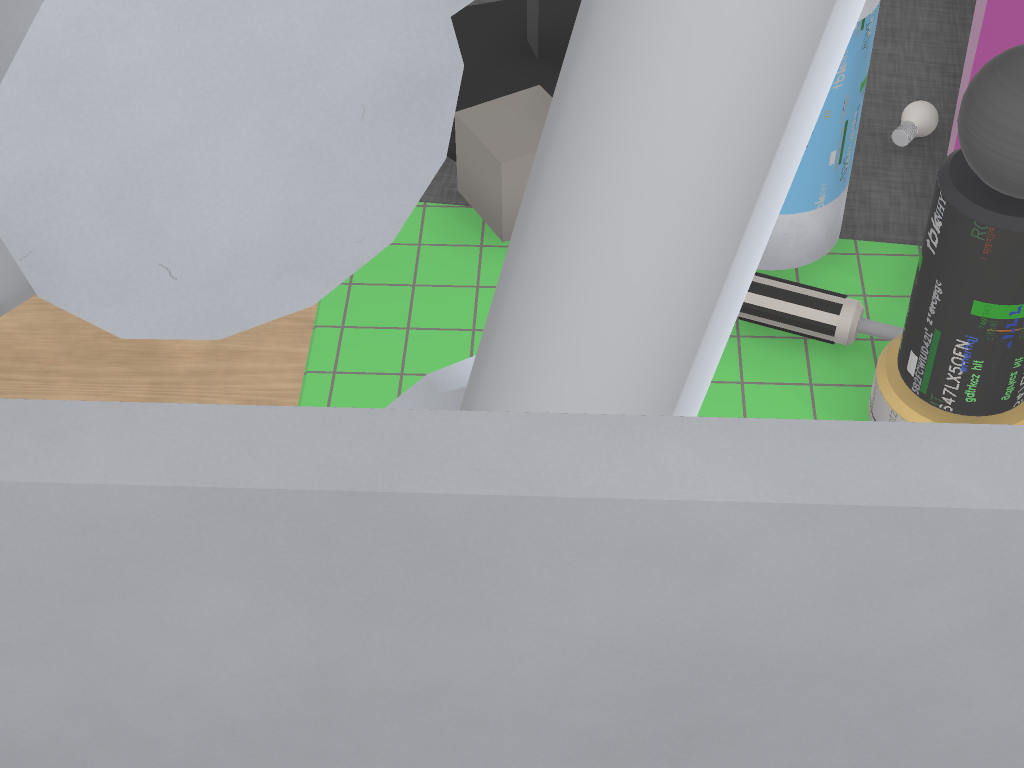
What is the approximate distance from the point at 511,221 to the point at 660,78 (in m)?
0.470

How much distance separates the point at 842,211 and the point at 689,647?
2.108 ft

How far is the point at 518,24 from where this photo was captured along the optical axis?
1.071 meters

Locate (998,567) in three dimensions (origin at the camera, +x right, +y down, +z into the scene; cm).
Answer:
(8.5, 3.2, 28.0)

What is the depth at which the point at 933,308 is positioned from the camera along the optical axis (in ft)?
2.426

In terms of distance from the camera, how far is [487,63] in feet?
3.405

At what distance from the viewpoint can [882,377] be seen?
2.607ft

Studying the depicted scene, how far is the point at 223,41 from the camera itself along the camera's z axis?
307 mm

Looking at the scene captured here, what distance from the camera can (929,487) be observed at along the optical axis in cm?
27.3

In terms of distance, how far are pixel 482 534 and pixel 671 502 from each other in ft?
0.111

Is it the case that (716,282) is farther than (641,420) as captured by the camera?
Yes

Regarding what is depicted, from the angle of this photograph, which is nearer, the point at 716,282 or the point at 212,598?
the point at 212,598

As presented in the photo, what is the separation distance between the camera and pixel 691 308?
0.491 metres

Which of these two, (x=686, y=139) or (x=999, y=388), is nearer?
(x=686, y=139)

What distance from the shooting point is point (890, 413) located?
0.786 m

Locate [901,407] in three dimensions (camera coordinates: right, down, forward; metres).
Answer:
(0.190, 0.011, 0.780)

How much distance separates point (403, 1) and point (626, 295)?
18.0 cm
